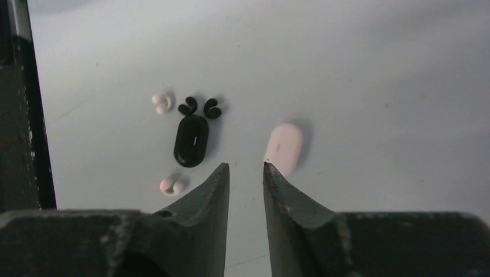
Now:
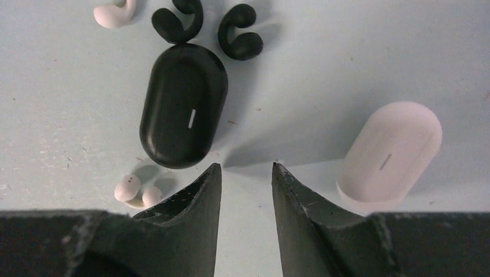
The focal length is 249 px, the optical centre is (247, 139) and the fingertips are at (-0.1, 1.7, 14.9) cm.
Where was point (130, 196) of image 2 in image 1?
[166, 187]
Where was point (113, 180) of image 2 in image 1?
[158, 182]
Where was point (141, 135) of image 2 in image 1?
[174, 154]
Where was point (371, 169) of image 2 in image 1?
[273, 152]
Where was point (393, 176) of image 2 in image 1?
[284, 153]
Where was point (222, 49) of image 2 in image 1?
[205, 115]
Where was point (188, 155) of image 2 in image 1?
[195, 156]
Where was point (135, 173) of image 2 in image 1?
[169, 177]
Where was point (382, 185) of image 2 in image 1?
[280, 158]
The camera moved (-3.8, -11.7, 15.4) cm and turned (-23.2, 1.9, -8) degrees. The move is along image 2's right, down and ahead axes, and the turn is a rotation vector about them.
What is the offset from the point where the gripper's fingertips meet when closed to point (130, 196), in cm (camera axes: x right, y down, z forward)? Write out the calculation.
In image 1: (166, 187)
Lens distortion: small
Corrected for the turn = (166, 187) rotated by (23.2, -1.9, 8) degrees = (157, 72)
Parallax in y = 72 - 196 = -124 px
Pixels from centre = 72 - 139 = -67 px
Depth = (focal length * move down - pixels from centre * move ahead) / parallax = (249 * (-11.7) - (-67) * 15.4) / (-124) = (-2913.3 - (-1031.8)) / (-124) = -1881.5 / (-124) = 15.2 cm
Right of the camera = (x - centre x) * depth / focal length = (130 - 247) * 15.2 / 249 = -7.1 cm
Down from the camera = (y - centre y) * depth / focal length = (196 - 139) * 15.2 / 249 = 3.5 cm
From the fingertips = (right, down, depth) - fingertips = (-7.1, 3.5, 15.2) - (-0.1, 1.7, 14.9) = (-7.0, 1.8, 0.3) cm
Between the fingers? no
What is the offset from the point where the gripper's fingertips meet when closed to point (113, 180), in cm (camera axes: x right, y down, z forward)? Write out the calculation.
In image 1: (158, 182)
Lens distortion: small
Corrected for the turn = (158, 182) rotated by (23.2, -1.9, 8) degrees = (148, 66)
Parallax in y = 66 - 180 = -114 px
Pixels from centre = 66 - 139 = -73 px
Depth = (focal length * move down - pixels from centre * move ahead) / parallax = (249 * (-11.7) - (-73) * 15.4) / (-114) = (-2913.3 - (-1124.2)) / (-114) = -1789.1 / (-114) = 15.7 cm
Right of the camera = (x - centre x) * depth / focal length = (113 - 247) * 15.7 / 249 = -8.4 cm
Down from the camera = (y - centre y) * depth / focal length = (180 - 139) * 15.7 / 249 = 2.6 cm
From the fingertips = (right, down, depth) - fingertips = (-8.4, 2.6, 15.7) - (-0.1, 1.7, 14.9) = (-8.3, 0.9, 0.8) cm
Between the fingers? no
